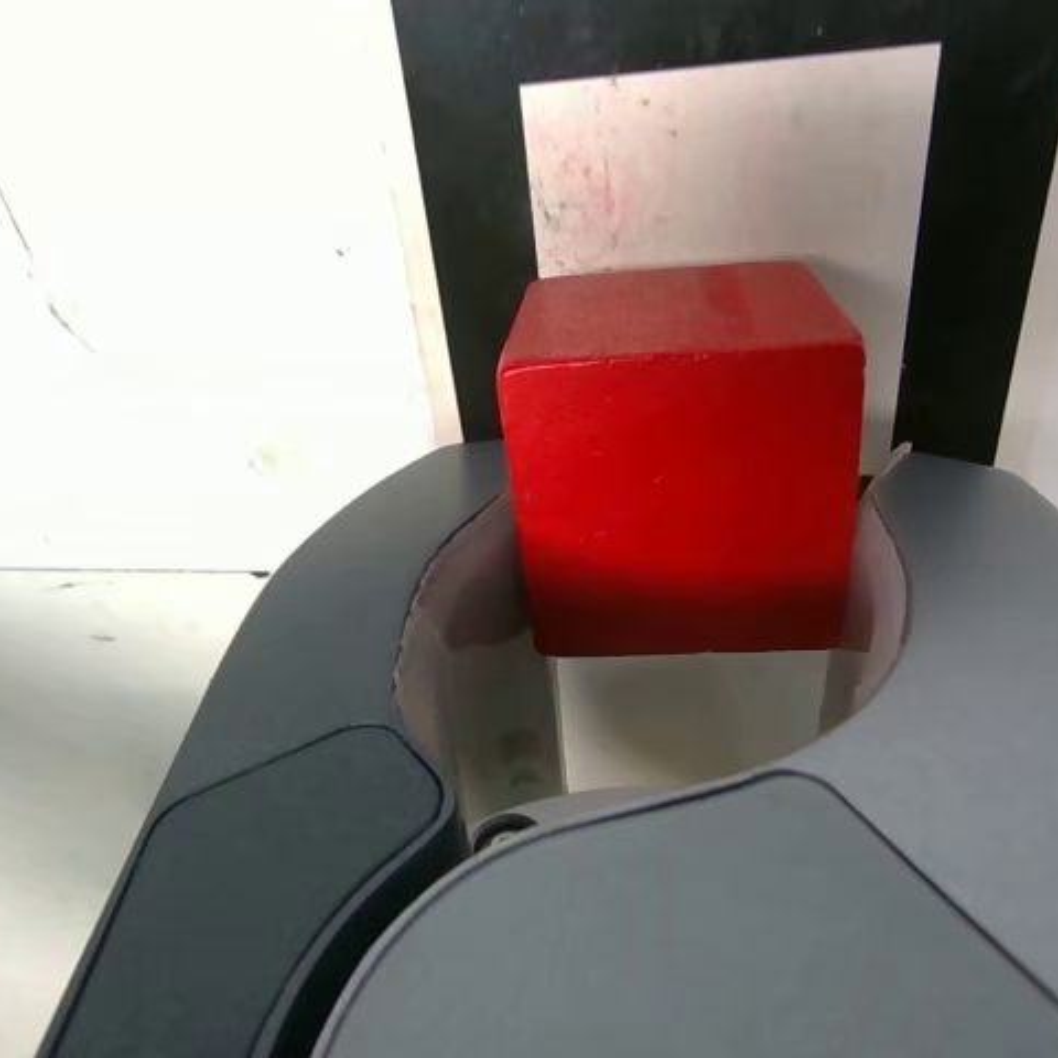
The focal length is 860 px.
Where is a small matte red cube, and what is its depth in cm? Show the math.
Location: (684, 402)
Endpoints: (510, 464), (858, 454)
Size in the image = sqrt((858 - 510)^2 + (464 - 454)^2) = 348 px
True size: about 3.9 cm
Depth = focal length * true size / size in the image = 860 * 3.9 / 348 = 9.6 cm
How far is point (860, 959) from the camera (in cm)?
5.2
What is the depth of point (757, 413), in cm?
9.5
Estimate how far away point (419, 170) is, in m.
0.141
